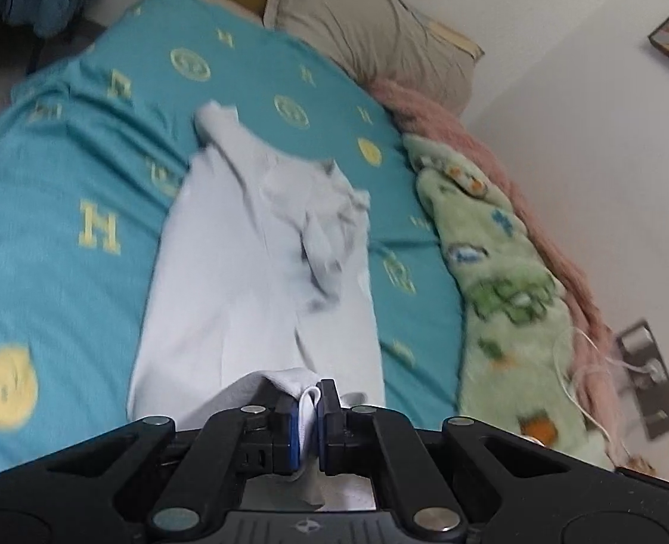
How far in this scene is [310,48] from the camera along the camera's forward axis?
0.954m

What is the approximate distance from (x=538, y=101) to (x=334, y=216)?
1.054m

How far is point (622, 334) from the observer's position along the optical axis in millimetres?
827

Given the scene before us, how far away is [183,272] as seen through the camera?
402mm

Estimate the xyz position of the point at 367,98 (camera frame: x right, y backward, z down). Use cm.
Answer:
(8.7, -105.7, -43.6)

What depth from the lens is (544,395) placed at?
0.579 meters

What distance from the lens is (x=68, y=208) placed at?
14.26 inches

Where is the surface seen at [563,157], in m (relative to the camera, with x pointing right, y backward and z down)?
(0.666, -1.129, -0.331)

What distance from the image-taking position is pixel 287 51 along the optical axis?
902mm

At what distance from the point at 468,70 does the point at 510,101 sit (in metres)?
0.250

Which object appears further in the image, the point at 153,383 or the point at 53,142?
the point at 53,142

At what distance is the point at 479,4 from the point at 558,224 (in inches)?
28.50

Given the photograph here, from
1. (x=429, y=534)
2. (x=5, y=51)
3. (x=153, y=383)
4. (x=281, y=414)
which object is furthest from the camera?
(x=5, y=51)

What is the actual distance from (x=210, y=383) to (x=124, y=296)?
4.25 inches

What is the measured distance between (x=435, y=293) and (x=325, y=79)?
1.830 ft

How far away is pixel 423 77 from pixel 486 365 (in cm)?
84.7

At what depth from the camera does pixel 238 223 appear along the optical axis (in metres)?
0.484

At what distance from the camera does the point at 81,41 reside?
3.548ft

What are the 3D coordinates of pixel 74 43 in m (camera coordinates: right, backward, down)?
(-0.786, -1.055, -0.712)

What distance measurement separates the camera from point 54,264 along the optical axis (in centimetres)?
32.4

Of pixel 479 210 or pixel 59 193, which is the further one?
pixel 479 210

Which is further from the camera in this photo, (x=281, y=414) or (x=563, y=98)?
(x=563, y=98)

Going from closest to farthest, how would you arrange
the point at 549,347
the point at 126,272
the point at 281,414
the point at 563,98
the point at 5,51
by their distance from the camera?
the point at 281,414, the point at 126,272, the point at 549,347, the point at 5,51, the point at 563,98
